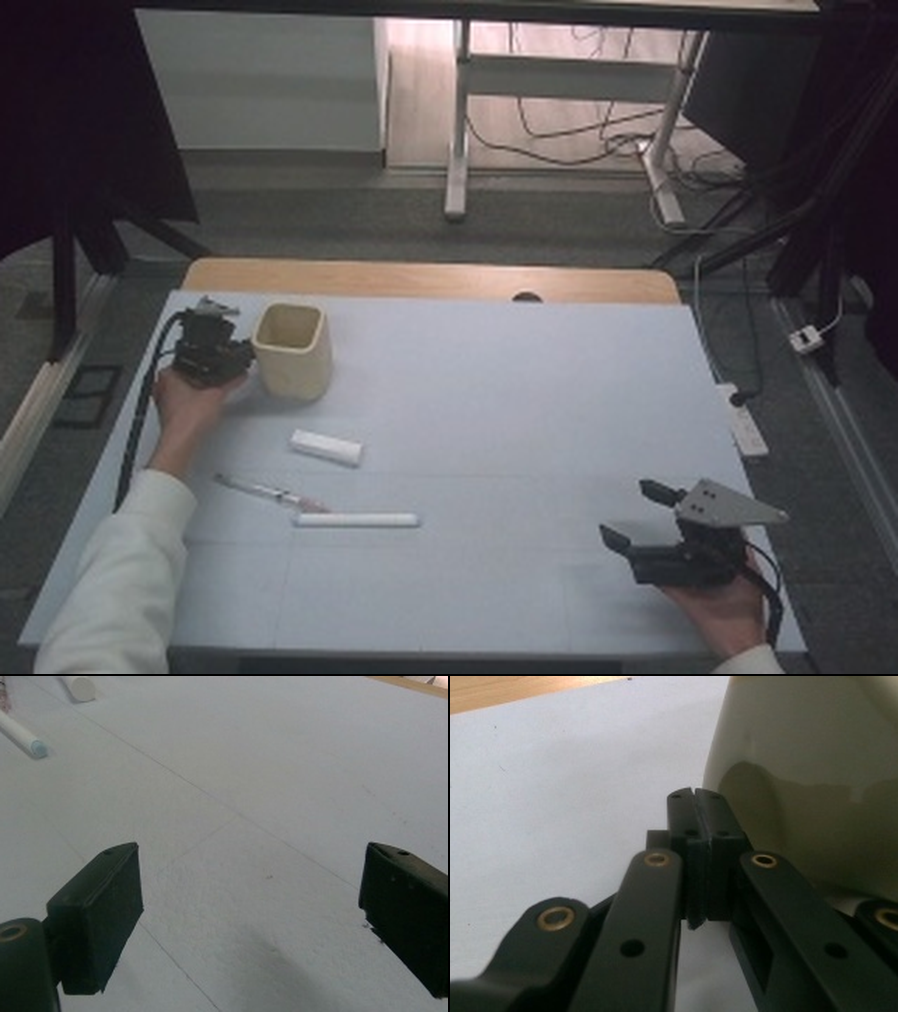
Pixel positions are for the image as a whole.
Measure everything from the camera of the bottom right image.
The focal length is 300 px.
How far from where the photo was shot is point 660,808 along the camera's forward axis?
0.507ft

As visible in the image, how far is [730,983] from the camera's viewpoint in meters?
0.119

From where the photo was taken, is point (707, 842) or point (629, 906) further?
point (707, 842)

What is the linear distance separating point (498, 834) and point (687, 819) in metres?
0.094

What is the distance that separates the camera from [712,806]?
0.342 ft

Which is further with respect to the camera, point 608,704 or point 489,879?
point 608,704

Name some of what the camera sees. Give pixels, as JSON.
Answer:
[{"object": "cup wall", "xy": [859, 781]}]

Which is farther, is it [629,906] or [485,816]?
[485,816]

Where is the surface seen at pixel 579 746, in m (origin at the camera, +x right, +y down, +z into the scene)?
(-0.053, -0.054, 0.168)

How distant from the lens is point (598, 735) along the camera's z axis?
17.4cm

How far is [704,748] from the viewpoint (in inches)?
6.97

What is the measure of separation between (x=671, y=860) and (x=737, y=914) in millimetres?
25

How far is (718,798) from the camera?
0.369ft

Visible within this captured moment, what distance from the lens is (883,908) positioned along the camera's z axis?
0.224 ft

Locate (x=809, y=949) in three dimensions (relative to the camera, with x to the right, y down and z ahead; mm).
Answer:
(24, 19, 54)

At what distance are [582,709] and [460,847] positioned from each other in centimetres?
10.4

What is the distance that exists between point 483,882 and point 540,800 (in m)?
0.047

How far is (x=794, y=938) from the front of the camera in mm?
57
